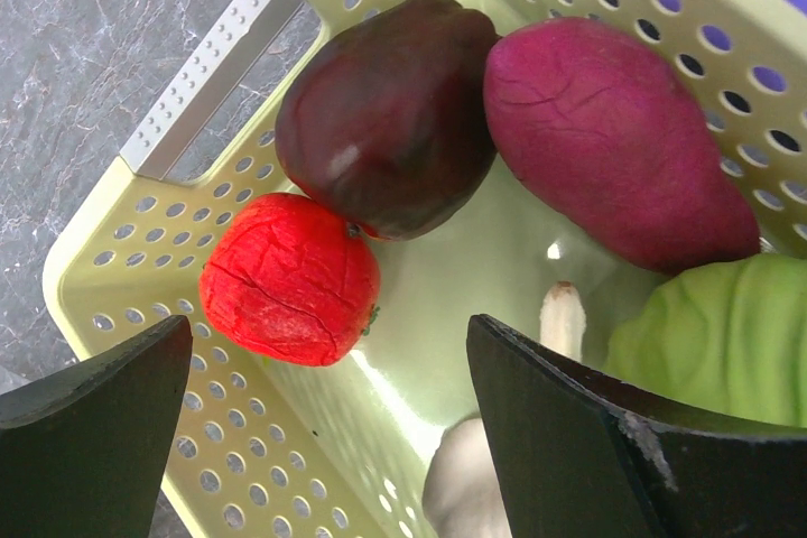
Q1. Going by the picture, should the cabbage be shifted right or left to make it less off-centre?
a: left
b: right
A1. a: left

Q2. Once the photo is flipped left to right, which side of the frame holds the purple tuber, right or left?
a: right
b: left
A2. b: left

Q3. Which thirds line would the cabbage have to cross the centre of the frame to reach: right or left?
a: right
b: left
A3. b: left

Q4. If this photo were rotated 90 degrees counterclockwise, would the purple tuber be below or above the dark plum?
a: above
b: below
A4. a: above

Q5. Treating the image as a 2D array with row 0 at the bottom, is the dark plum in a lower-numbered row than the cabbage?
a: no
b: yes
A5. a: no

